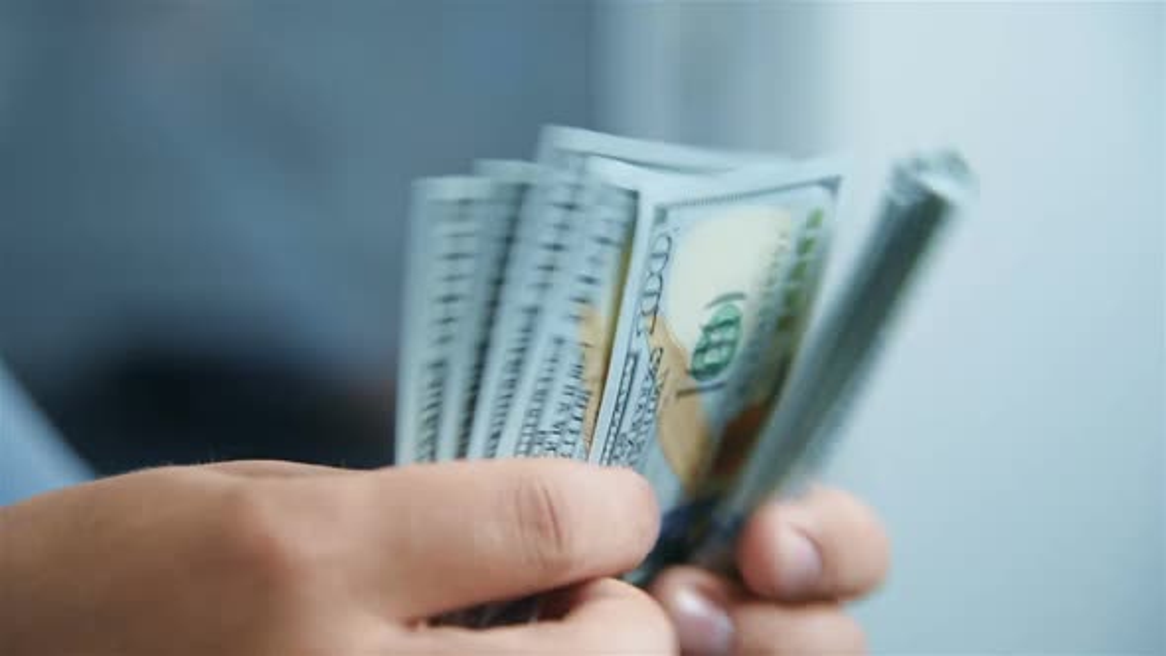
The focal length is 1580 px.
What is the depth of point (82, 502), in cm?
27.8
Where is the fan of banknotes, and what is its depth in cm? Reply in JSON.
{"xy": [653, 317], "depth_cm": 31.1}
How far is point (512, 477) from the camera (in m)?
0.273
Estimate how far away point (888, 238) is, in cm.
31.3
